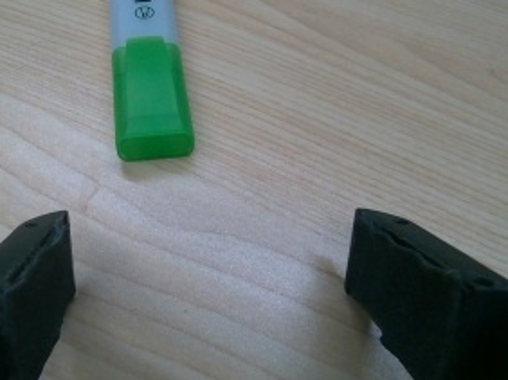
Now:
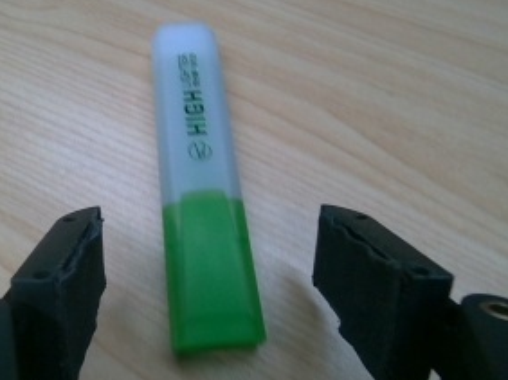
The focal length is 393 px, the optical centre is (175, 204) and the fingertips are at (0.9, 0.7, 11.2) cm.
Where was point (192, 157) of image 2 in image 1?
[137, 17]
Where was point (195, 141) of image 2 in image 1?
[140, 6]
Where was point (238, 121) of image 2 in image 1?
[183, 7]
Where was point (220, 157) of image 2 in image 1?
[162, 16]
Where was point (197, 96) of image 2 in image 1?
out of view
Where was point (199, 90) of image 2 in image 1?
out of view
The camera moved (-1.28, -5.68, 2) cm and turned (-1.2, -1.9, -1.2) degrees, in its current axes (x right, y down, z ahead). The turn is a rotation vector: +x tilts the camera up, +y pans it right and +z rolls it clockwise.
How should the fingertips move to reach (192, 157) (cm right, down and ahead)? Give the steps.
Match in image 1: (137, 17)
Lens distortion: small
Without the rotation = (137, 17) rotated by (1.2, 1.9, 1.2) degrees = (154, 7)
Shift in y = 7 - 157 = -150 px
Pixels from centre = 7 - 204 = -197 px
Depth = (focal length * move down - pixels from centre * move ahead) / shift = (393 * (-5.68) - (-197) * 2) / (-150) = (-2232.24 - (-394)) / (-150) = -1838.24 / (-150) = 12.3 cm
Right of the camera = (x - centre x) * depth / focal length = (192 - 175) * 12.3 / 393 = 0.5 cm
Down from the camera = (y - centre y) * depth / focal length = (157 - 204) * 12.3 / 393 = -1.5 cm
From the fingertips = (right, down, depth) - fingertips = (0.5, -1.5, 12.3) - (0.9, 0.7, 11.2) = (-0.4, -2.2, 1.1) cm
Between the fingers? no
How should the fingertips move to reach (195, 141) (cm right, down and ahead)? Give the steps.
Match in image 1: (140, 6)
Lens distortion: small
Without the rotation = (140, 6) rotated by (1.2, 1.9, 1.2) degrees = (157, -5)
Shift in y = -5 - 141 = -146 px
Pixels from centre = -5 - 204 = -209 px
Depth = (focal length * move down - pixels from centre * move ahead) / shift = (393 * (-5.68) - (-209) * 2) / (-146) = (-2232.24 - (-418)) / (-146) = -1814.24 / (-146) = 12.4 cm
Right of the camera = (x - centre x) * depth / focal length = (195 - 175) * 12.4 / 393 = 0.6 cm
Down from the camera = (y - centre y) * depth / focal length = (141 - 204) * 12.4 / 393 = -2.0 cm
From the fingertips = (right, down, depth) - fingertips = (0.6, -2.0, 12.4) - (0.9, 0.7, 11.2) = (-0.3, -2.7, 1.2) cm
Between the fingers? no
